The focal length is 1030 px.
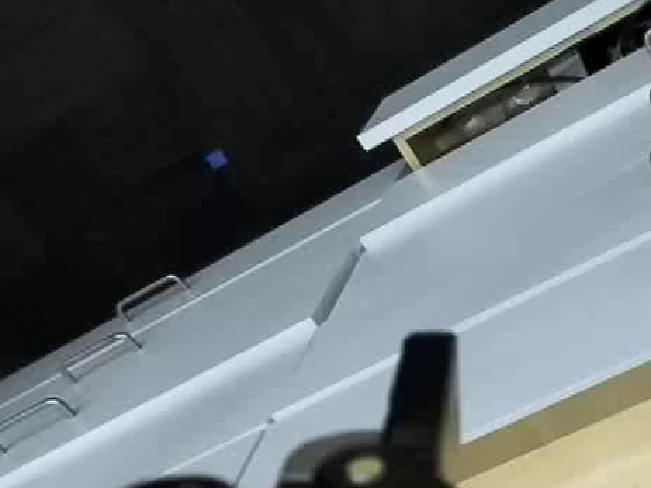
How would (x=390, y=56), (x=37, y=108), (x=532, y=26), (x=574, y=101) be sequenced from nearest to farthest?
(x=574, y=101) < (x=532, y=26) < (x=390, y=56) < (x=37, y=108)

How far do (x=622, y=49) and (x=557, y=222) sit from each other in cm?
37.0

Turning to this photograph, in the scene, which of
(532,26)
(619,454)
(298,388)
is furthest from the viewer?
(532,26)

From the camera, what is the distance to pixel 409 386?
0.137 m

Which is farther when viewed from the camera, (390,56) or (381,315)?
(390,56)

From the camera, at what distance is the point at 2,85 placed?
1500 millimetres

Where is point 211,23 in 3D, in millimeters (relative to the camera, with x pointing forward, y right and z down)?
(1383, -138, -281)

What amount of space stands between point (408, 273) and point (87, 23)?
0.723 m

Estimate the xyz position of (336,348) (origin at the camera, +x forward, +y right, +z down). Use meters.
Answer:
(0.834, 0.011, 0.083)

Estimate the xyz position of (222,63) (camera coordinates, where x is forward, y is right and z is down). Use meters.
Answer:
(1.402, -0.126, -0.233)

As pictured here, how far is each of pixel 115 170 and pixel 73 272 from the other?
0.610 ft

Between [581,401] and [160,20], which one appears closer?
[581,401]

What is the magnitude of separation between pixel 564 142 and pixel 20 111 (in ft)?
2.806

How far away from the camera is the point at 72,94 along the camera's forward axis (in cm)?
148.0

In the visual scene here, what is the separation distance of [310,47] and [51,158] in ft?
1.351

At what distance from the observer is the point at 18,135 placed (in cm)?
153.0

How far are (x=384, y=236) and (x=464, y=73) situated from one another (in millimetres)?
210

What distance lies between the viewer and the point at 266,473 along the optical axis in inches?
27.95

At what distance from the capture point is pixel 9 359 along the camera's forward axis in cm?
171.3

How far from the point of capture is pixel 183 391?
3.241 feet

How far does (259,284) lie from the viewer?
45.19 inches

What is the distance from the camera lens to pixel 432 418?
5.03 inches

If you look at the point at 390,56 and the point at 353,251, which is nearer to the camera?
the point at 353,251
